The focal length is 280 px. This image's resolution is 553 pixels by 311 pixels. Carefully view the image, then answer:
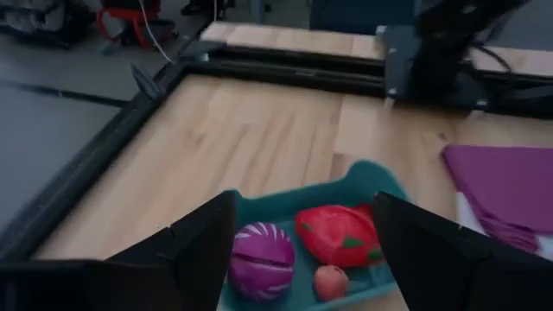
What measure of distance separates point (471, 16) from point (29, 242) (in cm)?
47.7

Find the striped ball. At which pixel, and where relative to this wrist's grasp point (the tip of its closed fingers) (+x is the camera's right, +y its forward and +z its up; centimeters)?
(263, 257), offset (-2.1, 9.2, -5.3)

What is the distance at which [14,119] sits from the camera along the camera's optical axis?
66.09 inches

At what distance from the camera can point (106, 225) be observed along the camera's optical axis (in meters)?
0.269

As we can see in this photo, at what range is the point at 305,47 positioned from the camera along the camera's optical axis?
0.486 meters

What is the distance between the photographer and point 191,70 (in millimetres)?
441

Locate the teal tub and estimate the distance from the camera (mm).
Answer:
(359, 187), 247 mm

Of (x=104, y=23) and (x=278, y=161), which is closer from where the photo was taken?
(x=278, y=161)

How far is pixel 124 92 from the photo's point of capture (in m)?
1.833

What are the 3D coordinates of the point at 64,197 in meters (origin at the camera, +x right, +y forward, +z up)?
(-0.214, 0.277, -0.039)

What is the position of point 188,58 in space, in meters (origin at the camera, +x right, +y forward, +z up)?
(-0.142, 0.442, 0.158)

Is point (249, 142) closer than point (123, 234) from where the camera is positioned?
No

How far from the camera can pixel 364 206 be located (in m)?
0.239

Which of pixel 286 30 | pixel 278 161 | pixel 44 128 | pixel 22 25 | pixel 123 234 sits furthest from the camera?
pixel 22 25

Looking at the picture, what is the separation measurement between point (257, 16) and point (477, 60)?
6.949ft

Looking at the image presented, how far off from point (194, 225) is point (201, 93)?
36.3 cm

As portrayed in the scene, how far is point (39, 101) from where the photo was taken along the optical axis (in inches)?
70.56

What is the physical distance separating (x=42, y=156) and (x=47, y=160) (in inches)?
2.05

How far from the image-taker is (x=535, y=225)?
241 mm
